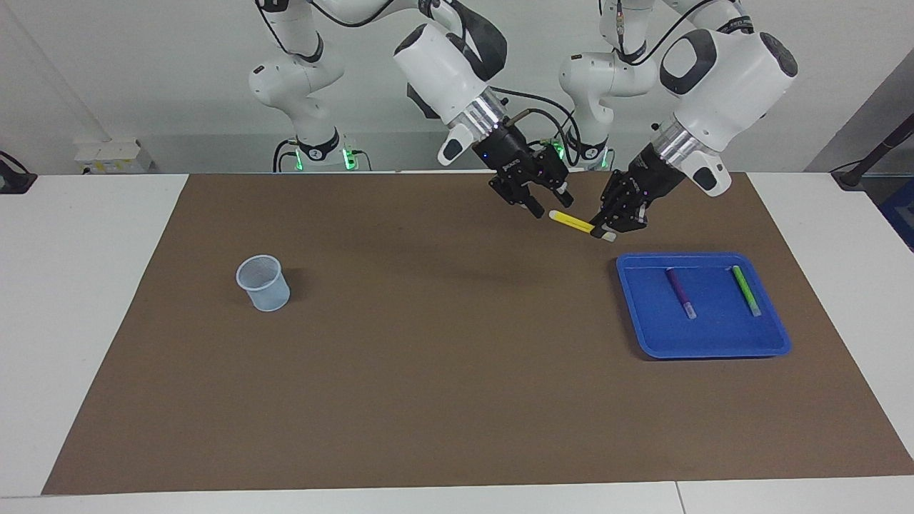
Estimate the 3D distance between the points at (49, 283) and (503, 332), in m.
1.042
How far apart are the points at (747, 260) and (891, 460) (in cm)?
45.5
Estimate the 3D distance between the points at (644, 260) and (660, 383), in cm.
29.7
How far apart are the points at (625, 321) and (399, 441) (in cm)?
54.3
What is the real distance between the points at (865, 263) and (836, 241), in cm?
7.9
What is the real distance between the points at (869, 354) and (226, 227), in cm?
151.4
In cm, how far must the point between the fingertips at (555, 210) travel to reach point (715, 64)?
29.4
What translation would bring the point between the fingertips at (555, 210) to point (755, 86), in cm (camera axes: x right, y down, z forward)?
20.0, -13.0, -20.1
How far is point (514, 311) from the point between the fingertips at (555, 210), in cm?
32.6
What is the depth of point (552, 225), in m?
1.135
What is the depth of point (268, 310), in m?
0.973
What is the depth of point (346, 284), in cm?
102.4
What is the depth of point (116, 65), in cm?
159.8
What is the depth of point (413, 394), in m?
0.878
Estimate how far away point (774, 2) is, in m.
1.527
